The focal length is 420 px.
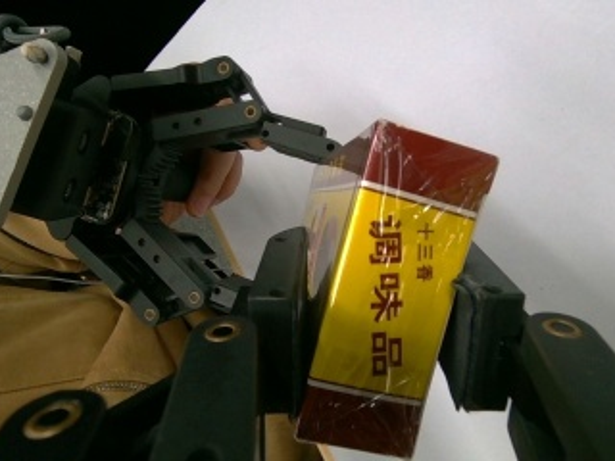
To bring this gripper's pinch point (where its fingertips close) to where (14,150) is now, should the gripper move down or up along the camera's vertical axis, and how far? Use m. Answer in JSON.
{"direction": "up", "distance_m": 0.034}

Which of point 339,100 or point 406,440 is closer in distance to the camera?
point 406,440

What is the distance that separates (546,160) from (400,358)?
0.678 feet

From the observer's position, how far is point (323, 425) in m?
0.081

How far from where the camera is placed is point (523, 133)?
9.71 inches

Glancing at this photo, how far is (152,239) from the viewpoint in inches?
7.08

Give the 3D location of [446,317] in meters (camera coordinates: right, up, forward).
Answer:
(0.027, -0.017, 0.079)

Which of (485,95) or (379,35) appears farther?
(379,35)

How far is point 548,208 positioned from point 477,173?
0.595 ft

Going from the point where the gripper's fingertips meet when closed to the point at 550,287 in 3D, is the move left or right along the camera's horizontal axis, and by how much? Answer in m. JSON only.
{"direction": "right", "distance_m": 0.113}

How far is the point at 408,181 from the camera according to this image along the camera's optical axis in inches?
2.99

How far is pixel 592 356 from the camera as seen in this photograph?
0.201ft

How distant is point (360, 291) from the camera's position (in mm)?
78

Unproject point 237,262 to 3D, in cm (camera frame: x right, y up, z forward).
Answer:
(-5.6, -2.6, 34.2)

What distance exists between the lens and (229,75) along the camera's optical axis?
0.566 ft

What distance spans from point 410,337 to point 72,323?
1.127ft

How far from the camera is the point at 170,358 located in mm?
332

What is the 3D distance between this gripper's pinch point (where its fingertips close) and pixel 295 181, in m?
0.230

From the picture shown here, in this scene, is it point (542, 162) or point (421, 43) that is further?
point (421, 43)

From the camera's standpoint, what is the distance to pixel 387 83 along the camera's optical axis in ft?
1.040

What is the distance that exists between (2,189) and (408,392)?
13.6 cm

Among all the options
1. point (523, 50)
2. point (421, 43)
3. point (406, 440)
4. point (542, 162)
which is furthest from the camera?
point (421, 43)

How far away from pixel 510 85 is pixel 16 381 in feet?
1.248

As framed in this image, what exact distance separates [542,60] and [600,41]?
0.103 feet

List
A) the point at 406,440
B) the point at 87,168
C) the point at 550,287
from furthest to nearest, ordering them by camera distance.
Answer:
the point at 550,287, the point at 87,168, the point at 406,440

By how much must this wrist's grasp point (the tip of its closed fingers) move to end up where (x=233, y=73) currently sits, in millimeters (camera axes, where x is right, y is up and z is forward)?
(-45, 73, 61)

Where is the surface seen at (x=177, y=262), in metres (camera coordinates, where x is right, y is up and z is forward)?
(-0.054, -0.013, 0.178)
